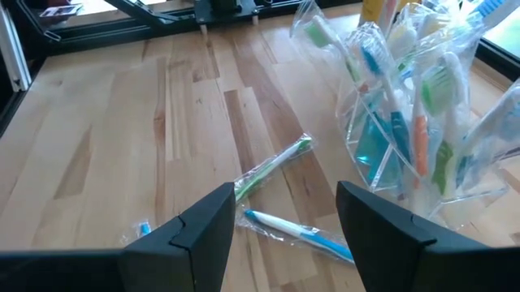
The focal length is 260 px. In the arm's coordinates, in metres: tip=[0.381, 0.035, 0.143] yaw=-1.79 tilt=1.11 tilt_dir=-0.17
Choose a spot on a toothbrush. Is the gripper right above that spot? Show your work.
Toothbrush: pixel (275, 222)
Where the gripper would land: below the picture
Offset right in the picture: about -0.016 m
Offset up in the picture: about 0.060 m
Picture right, in the arm's axes = (cos(yaw), sin(yaw)) = (cos(-1.79), sin(-1.79)) = (-0.217, -0.976)
Picture up, in the arm's axes = (-sin(yaw), cos(yaw)) = (0.976, -0.217)
Move = offset right * picture right + offset up * picture up = -0.016 * (-0.217, -0.976) + 0.060 * (0.976, -0.217) = (0.062, 0.003) m
Target = tip + move = (0.381, 0.035) + (0.062, 0.003) = (0.443, 0.038) m
Distance to move = sqrt(0.062^2 + 0.003^2) = 0.062 m
Lined up (within 0.02 m)? 0.062 >= 0.02, so no
